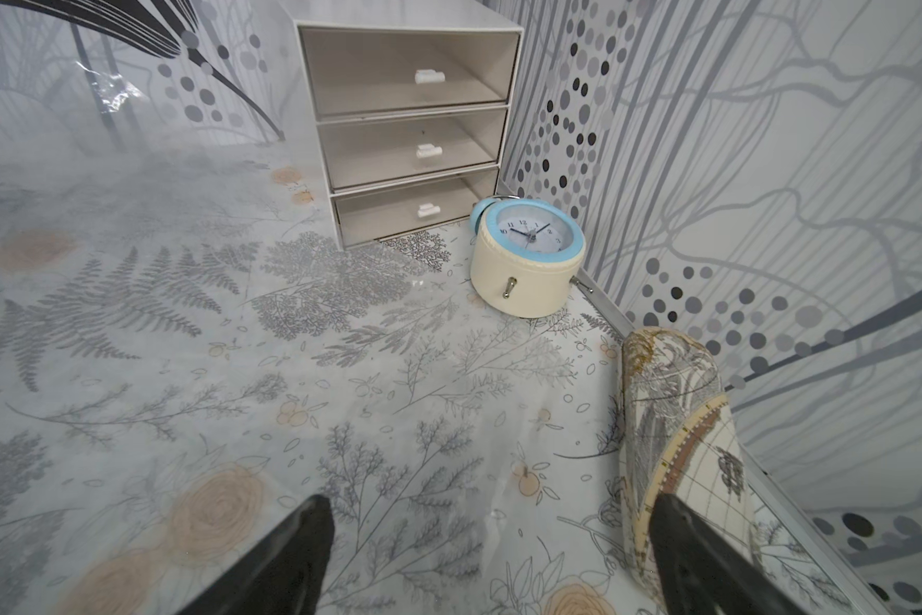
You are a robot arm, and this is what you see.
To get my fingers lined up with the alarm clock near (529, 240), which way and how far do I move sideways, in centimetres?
2.7 cm right
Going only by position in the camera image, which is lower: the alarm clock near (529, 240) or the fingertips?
the fingertips
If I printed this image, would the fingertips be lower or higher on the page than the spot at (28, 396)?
lower
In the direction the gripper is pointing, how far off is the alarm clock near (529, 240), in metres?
0.200 m
